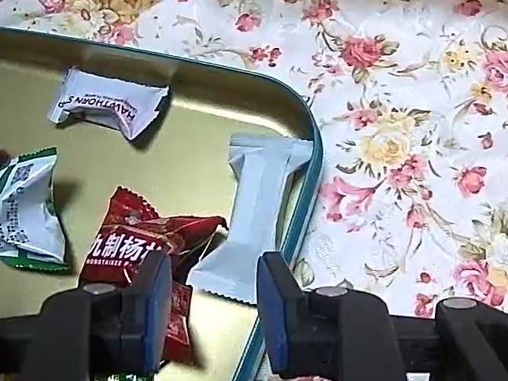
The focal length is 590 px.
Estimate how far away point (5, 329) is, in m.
0.087
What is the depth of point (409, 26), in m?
0.311
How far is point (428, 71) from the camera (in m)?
0.295
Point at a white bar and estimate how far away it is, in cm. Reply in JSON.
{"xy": [256, 212], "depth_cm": 25.2}
